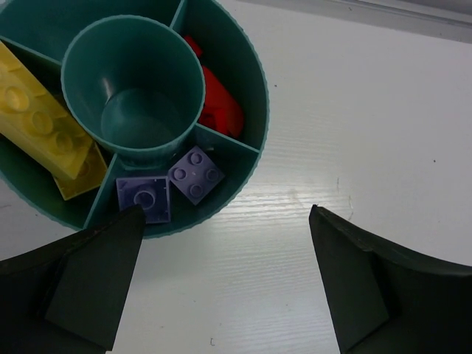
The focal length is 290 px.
Would the left-right distance between the purple lego at [194, 175] and the yellow lego at [35, 122] start shrinking if the purple lego at [194, 175] rolled toward the right of the picture?
A: yes
B: no
-> B
Pushing the yellow lego at [35, 122] rightward: does that bring it nearer the image centre?
A: yes
B: no
-> A
